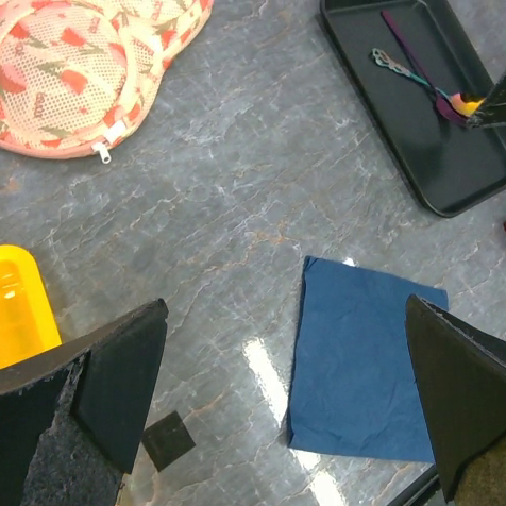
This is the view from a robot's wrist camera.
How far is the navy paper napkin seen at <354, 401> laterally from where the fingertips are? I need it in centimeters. 7.1 cm to the right.
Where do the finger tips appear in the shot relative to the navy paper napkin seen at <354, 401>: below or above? Above.
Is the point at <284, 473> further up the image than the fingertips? No.
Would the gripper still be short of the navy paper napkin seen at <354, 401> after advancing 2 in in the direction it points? yes
